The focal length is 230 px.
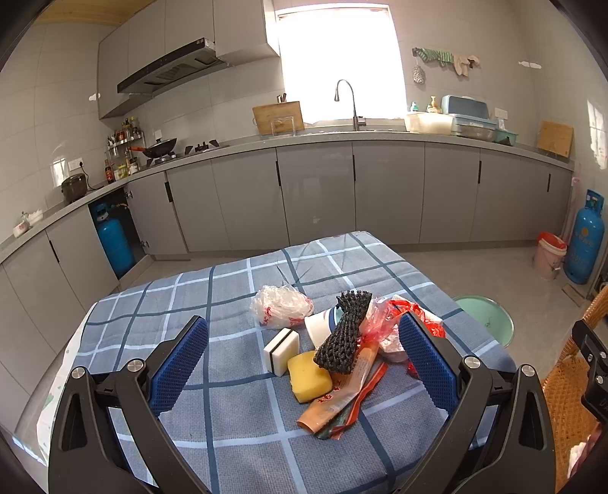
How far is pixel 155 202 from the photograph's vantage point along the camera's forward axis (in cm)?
148.3

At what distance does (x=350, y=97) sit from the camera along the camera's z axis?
1.44 meters

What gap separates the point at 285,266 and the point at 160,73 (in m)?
1.89

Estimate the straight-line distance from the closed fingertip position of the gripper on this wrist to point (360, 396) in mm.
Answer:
209

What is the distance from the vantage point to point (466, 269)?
1198mm

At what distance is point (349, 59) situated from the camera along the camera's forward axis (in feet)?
4.35

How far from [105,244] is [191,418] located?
5.765 feet

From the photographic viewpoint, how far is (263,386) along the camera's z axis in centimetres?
30.6

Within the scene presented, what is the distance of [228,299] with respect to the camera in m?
0.50

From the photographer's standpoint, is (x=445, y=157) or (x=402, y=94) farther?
(x=402, y=94)

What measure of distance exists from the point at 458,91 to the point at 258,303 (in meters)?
2.12

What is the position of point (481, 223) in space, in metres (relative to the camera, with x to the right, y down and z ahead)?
(1.233, -0.175, 1.251)

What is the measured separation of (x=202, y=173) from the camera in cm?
135.7

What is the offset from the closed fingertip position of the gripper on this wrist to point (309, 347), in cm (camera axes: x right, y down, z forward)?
(1.4, 13.0, 23.9)

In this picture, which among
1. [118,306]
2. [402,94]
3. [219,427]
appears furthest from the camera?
[402,94]

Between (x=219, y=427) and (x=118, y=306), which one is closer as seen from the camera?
(x=219, y=427)

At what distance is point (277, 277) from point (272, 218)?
946 mm

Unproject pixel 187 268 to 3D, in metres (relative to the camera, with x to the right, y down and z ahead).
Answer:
(-0.863, 0.143, 1.636)

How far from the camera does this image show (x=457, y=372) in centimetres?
6.2

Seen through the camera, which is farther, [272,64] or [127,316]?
[272,64]

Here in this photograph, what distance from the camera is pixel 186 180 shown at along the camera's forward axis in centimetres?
139.0

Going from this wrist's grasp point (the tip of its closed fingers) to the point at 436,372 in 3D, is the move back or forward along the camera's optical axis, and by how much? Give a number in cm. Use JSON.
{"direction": "back", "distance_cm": 5.9}

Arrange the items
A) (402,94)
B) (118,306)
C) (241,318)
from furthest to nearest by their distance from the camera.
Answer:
(402,94) → (118,306) → (241,318)

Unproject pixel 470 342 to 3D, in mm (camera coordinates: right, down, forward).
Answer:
(292, 161, 304)

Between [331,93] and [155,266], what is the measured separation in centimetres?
199.8

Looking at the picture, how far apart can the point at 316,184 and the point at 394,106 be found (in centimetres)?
97.4

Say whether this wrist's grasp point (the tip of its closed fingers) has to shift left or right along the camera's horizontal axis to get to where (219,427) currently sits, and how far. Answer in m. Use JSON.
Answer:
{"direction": "left", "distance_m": 0.113}
